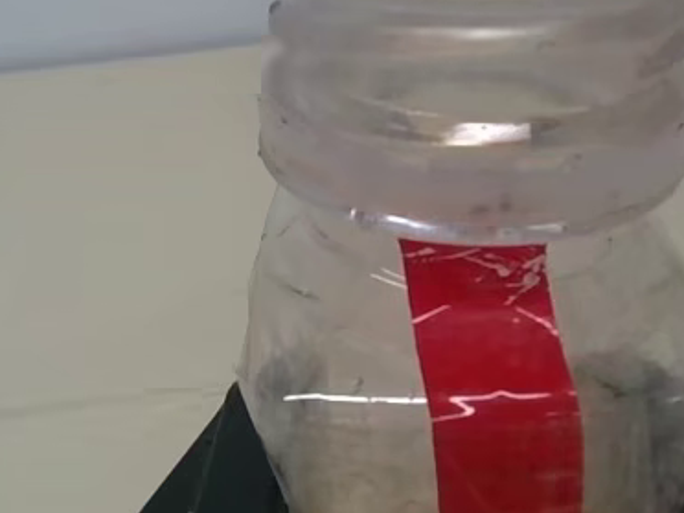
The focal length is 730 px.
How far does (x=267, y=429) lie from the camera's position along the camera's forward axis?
69mm

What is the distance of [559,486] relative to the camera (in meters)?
0.06

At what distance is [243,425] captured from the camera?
72 millimetres

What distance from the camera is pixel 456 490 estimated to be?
59 millimetres

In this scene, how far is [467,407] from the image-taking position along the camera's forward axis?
5.8 centimetres

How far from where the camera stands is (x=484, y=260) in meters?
0.07

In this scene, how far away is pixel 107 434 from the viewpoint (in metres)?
0.23

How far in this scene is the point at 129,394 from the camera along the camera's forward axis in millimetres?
248

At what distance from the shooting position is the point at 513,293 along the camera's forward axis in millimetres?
67
